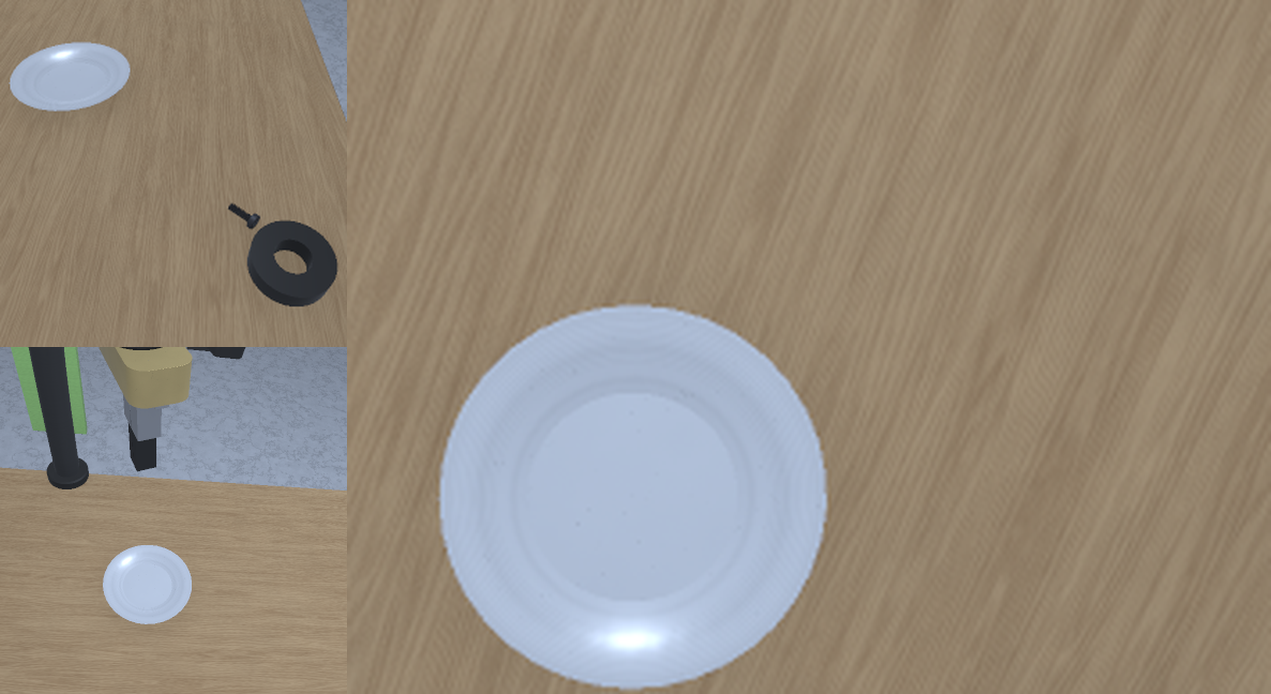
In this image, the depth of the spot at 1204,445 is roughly 467 mm.
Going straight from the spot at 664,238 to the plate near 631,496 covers 106 mm.
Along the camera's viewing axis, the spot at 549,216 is 407 mm out.
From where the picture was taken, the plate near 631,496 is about 410 mm away.
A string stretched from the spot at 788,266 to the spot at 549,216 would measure 100 mm.
